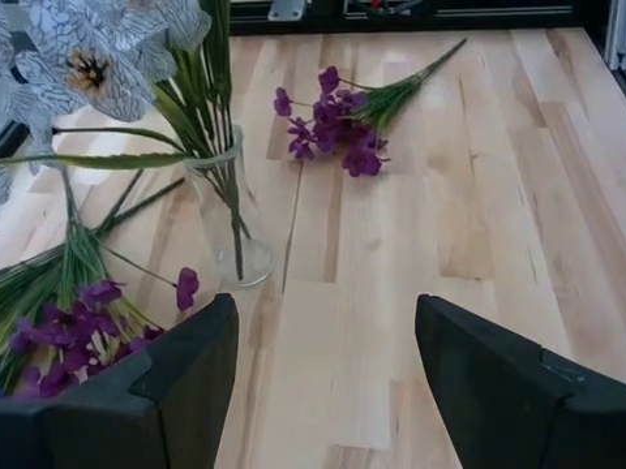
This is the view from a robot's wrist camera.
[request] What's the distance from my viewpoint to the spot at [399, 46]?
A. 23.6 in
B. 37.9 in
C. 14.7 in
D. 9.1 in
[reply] A.
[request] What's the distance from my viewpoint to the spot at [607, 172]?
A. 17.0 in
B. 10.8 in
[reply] A.
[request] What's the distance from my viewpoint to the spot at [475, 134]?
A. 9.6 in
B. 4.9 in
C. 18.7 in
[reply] C.
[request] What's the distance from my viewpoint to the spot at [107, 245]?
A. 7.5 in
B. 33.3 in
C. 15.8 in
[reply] C.
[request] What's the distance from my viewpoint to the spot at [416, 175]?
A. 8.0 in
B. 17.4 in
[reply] B.
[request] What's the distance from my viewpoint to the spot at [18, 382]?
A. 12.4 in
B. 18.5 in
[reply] A.
